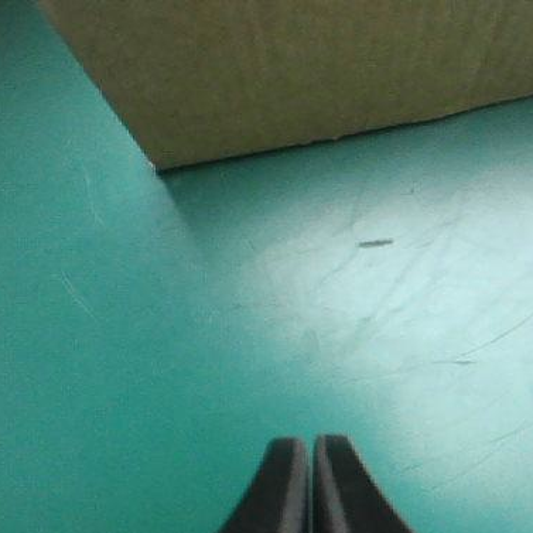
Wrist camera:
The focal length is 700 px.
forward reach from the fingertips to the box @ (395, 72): 8.2 centimeters
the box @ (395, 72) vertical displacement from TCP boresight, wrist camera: 6.4 centimeters up
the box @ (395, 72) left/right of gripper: Right
